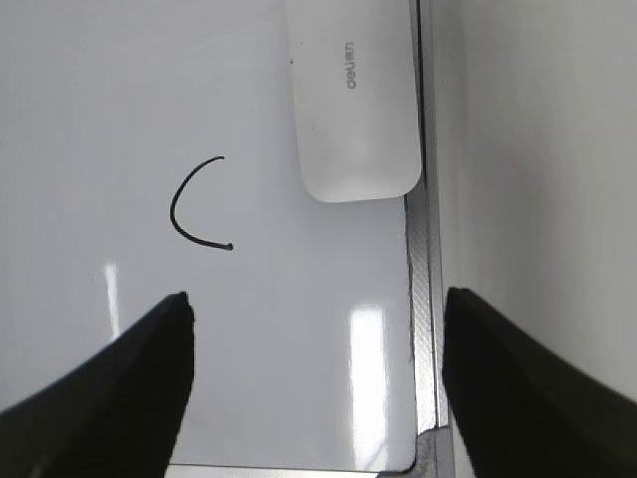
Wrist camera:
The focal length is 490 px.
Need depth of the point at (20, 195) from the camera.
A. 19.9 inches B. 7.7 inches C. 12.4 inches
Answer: C. 12.4 inches
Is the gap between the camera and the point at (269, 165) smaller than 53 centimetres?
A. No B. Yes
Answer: B. Yes
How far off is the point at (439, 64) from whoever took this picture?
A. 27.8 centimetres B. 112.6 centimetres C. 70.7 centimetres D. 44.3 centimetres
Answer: A. 27.8 centimetres
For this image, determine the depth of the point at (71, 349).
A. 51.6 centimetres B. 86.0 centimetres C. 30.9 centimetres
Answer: C. 30.9 centimetres
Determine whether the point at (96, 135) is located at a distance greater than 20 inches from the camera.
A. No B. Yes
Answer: A. No
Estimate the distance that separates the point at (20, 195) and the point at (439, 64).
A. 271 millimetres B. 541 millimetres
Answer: A. 271 millimetres
